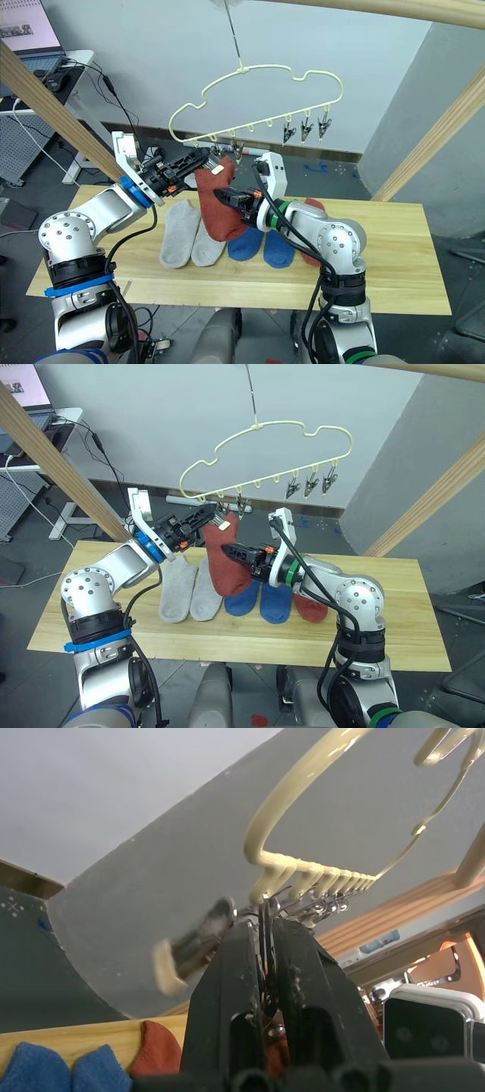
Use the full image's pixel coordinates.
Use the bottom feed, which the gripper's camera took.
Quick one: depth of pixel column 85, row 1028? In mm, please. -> 306 millimeters
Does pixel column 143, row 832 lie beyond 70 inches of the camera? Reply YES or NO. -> NO
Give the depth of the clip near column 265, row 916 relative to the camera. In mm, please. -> 98 millimeters
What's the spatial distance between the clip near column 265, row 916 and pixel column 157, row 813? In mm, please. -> 993 millimeters
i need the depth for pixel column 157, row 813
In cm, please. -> 100.3 centimeters
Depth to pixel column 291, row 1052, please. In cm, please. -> 6.8 centimeters
